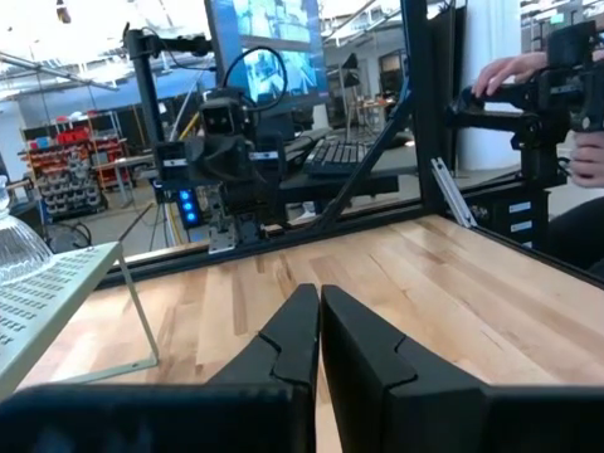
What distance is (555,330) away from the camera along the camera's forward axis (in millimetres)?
339

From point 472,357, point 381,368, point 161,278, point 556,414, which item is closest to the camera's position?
point 556,414

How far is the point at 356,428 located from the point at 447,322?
0.32 meters

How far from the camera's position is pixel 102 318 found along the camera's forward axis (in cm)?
46.4

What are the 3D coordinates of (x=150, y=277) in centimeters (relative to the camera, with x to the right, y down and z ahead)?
(-20.6, 6.9, 54.1)

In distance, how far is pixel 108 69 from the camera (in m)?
3.60

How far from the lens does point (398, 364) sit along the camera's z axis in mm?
65

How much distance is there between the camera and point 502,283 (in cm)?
41.2

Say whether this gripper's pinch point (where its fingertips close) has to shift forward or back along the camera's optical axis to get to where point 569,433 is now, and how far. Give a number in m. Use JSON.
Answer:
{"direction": "back", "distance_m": 0.073}

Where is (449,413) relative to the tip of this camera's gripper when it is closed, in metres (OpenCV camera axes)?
(0.011, -0.001, -0.068)

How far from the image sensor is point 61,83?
351.0 centimetres

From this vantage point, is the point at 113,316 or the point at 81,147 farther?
the point at 81,147

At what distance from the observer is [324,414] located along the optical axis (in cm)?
29.2

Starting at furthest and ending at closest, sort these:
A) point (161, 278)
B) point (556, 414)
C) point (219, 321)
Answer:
point (161, 278)
point (219, 321)
point (556, 414)

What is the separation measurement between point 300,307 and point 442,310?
0.33 metres

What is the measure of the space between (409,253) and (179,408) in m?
0.48

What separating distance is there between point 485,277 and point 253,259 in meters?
0.28

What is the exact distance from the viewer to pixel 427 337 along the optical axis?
13.90 inches

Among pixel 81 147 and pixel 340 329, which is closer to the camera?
pixel 340 329

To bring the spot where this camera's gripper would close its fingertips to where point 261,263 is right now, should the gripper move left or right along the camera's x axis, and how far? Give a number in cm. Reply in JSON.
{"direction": "left", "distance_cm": 5.9}

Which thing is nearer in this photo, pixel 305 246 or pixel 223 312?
pixel 223 312

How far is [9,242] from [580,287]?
1.665ft

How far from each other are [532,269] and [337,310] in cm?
40.7

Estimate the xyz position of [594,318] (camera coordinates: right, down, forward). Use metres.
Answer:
(0.242, 0.077, 0.346)

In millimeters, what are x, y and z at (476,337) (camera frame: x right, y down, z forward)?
(144, 92, 343)

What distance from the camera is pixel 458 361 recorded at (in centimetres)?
32.1

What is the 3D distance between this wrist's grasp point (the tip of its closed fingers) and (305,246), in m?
0.46
